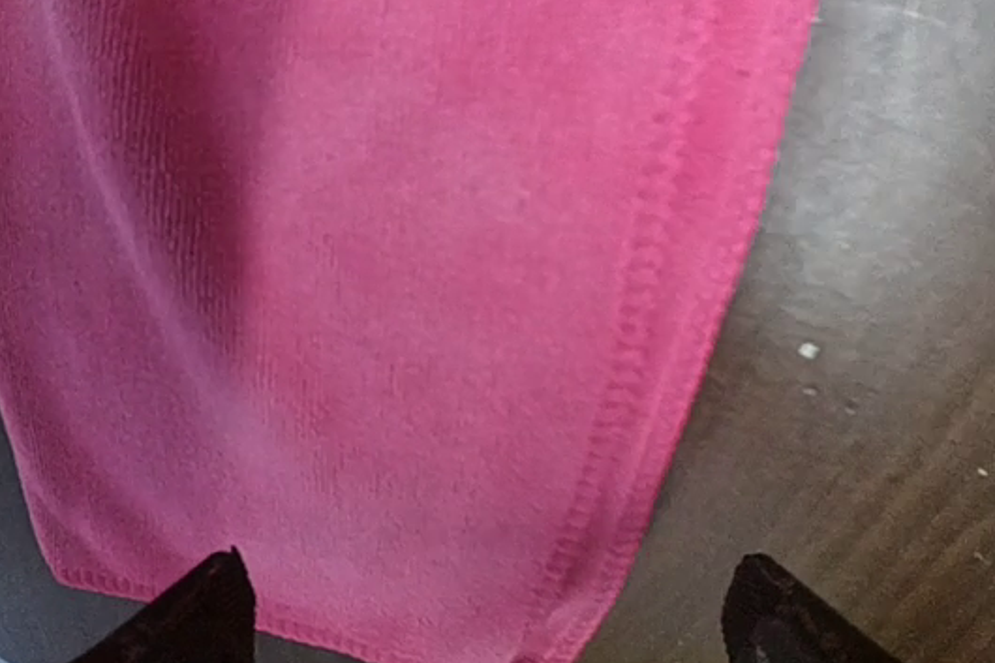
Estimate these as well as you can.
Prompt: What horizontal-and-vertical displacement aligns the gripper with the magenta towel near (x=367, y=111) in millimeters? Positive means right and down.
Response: (-19, -70)

